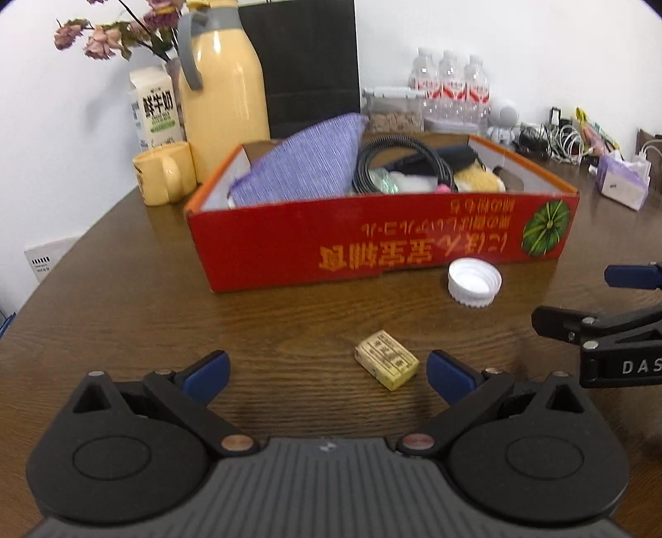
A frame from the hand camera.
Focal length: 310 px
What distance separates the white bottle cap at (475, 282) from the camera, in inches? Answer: 7.9 inches
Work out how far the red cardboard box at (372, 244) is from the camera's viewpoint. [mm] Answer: 216 millimetres
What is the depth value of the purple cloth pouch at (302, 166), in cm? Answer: 22.6 centimetres
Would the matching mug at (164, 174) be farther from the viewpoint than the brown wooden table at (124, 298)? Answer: yes
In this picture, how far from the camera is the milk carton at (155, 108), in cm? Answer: 43.7 centimetres
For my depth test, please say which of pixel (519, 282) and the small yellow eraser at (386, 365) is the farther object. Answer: pixel (519, 282)
